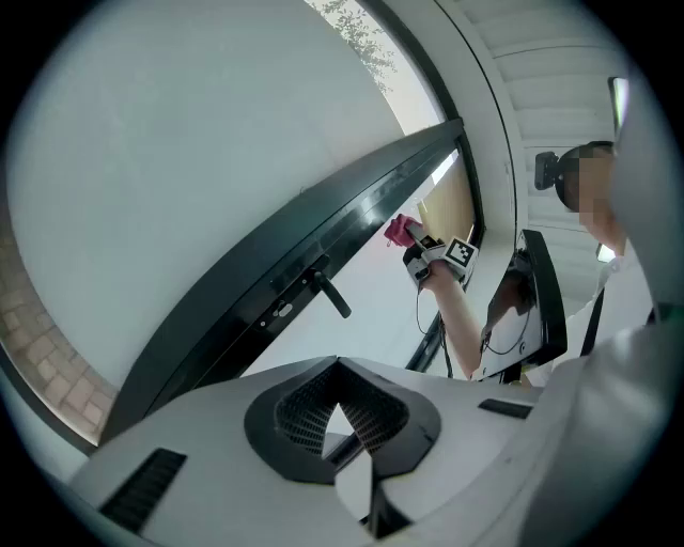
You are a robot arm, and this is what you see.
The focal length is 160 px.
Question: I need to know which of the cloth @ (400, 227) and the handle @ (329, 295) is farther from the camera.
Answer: cloth

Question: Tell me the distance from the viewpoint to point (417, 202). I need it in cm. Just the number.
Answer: 42.3

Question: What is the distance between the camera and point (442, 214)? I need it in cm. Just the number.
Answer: 52.2

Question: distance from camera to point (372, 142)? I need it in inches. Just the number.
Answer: 12.3

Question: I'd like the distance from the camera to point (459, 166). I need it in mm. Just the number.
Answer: 583

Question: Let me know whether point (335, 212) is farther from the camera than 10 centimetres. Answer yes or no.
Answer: yes

